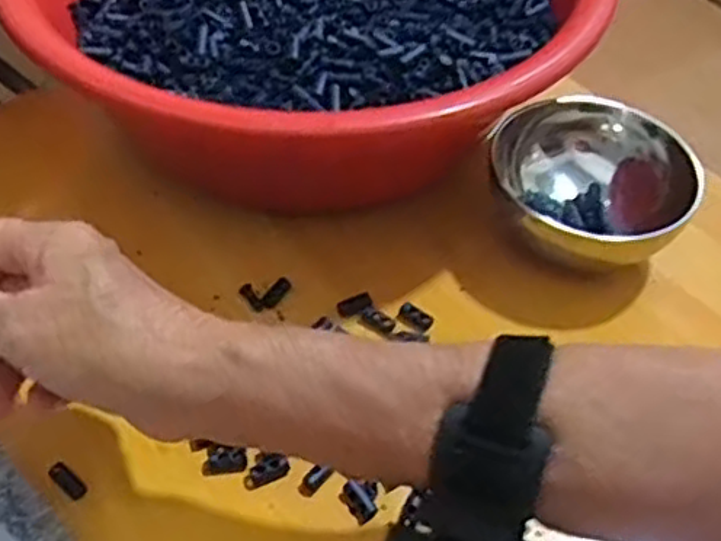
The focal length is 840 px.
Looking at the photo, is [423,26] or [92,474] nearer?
[92,474]

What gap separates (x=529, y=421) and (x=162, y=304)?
137 millimetres

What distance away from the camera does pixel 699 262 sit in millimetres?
487

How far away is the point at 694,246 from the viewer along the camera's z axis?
0.497 metres

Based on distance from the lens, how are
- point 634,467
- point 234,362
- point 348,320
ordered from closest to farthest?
point 634,467 < point 234,362 < point 348,320

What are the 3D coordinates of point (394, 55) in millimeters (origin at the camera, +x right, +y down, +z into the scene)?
(18, -115, 453)

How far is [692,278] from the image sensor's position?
0.477 m

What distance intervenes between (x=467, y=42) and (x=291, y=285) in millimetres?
165

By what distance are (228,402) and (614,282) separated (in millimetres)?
264

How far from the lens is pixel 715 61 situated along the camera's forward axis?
155.4 centimetres

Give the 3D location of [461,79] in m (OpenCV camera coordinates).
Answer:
(0.053, -0.101, 0.446)

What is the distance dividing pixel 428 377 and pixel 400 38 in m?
0.247

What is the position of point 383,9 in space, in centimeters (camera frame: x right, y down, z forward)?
(1.4, -15.9, 51.2)

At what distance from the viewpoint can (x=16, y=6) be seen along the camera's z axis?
16.72 inches

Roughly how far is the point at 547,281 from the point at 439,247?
63 mm

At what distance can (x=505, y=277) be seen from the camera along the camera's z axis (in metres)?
0.474

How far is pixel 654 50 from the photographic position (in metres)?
1.612

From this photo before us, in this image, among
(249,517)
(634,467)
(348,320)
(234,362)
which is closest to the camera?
(634,467)

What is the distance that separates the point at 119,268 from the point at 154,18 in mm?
212

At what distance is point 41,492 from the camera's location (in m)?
0.369

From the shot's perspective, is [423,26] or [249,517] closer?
[249,517]

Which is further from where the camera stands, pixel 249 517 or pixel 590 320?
pixel 590 320

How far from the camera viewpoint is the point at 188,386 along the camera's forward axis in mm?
292
